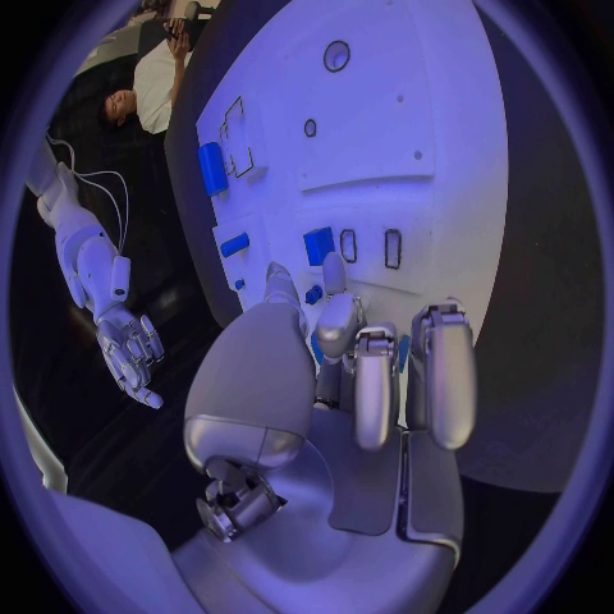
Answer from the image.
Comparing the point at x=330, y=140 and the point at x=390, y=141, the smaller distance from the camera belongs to the point at x=390, y=141.
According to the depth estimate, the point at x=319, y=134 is 11.2 centimeters from the camera.
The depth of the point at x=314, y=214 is 15.1 centimeters.
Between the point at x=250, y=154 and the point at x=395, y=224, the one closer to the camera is the point at x=395, y=224.
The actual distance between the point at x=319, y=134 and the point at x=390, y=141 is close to 5.7 centimeters.
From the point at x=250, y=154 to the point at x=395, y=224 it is 14.8 centimeters.
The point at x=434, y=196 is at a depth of 9.0 centimeters.
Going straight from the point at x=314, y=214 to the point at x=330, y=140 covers 5.5 centimeters.
